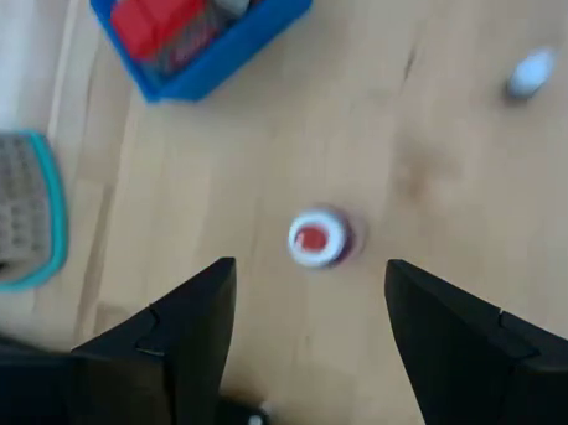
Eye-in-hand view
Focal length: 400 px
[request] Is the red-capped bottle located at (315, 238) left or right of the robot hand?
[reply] right
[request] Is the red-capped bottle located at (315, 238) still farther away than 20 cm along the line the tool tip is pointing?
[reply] no
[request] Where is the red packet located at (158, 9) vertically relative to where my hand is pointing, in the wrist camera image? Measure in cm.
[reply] 8.7 cm up
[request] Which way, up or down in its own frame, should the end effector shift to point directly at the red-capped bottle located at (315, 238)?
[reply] down
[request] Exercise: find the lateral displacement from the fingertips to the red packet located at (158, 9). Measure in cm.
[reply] 8.5 cm left
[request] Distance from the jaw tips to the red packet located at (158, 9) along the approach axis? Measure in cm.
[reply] about 19.0 cm
